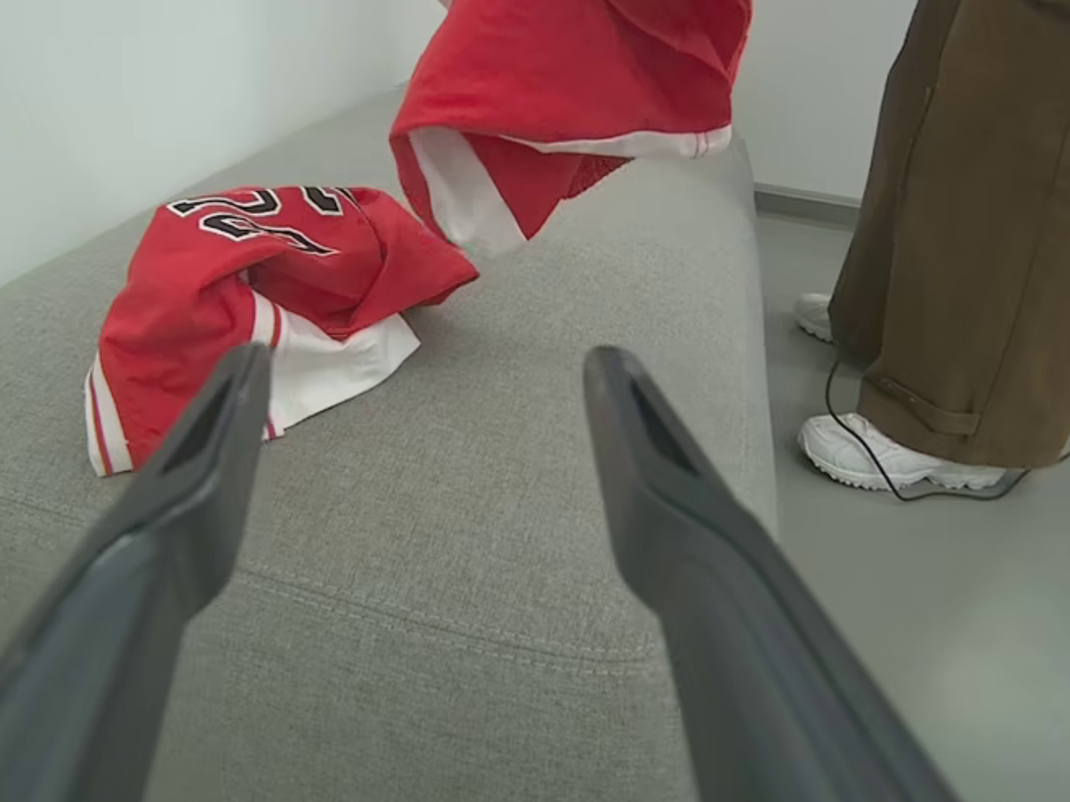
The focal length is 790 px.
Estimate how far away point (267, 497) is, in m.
0.38
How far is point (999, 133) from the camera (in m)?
0.72
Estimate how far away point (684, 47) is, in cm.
32.1
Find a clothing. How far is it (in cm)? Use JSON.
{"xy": [288, 269], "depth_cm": 38.2}
